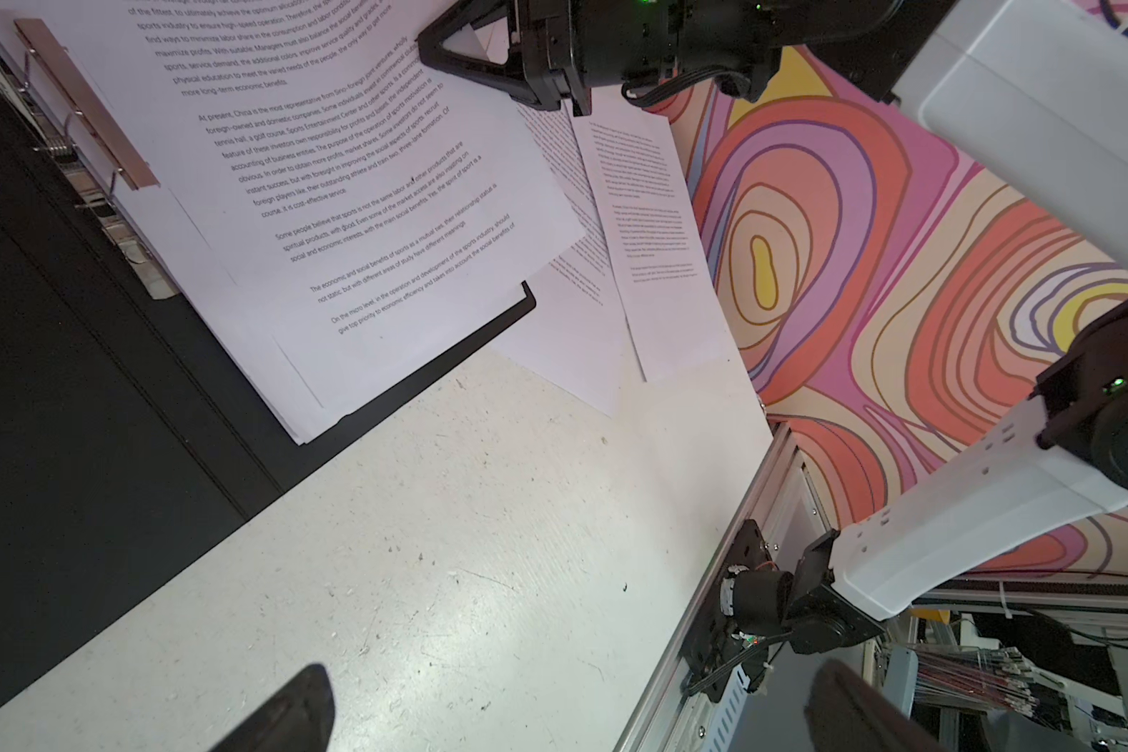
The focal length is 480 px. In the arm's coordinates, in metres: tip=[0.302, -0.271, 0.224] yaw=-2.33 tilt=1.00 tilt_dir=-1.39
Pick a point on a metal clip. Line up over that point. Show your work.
Metal clip: pixel (83, 134)
Going straight down, the gripper lands at: (277, 623)
Gap right in the image ≈ -0.111 m
Gap up in the image ≈ 0.205 m
Image right, in the arm's axes = (cos(yaw), sin(yaw)) = (cos(-2.33), sin(-2.33)) = (-0.688, -0.725)
Image up, in the arm's axes = (-sin(yaw), cos(yaw)) = (0.725, -0.688)
Move = gap right · image right + gap up · image up = -0.111 · (-0.688, -0.725) + 0.205 · (0.725, -0.688) = (0.225, -0.061) m
New position = tip + move = (0.302, -0.271) + (0.225, -0.061) = (0.527, -0.332) m
Distance to move = √(0.225² + (-0.061)²) = 0.233 m
Lined up before the move (within 0.02 m)? 0.233 ≥ 0.02, so no
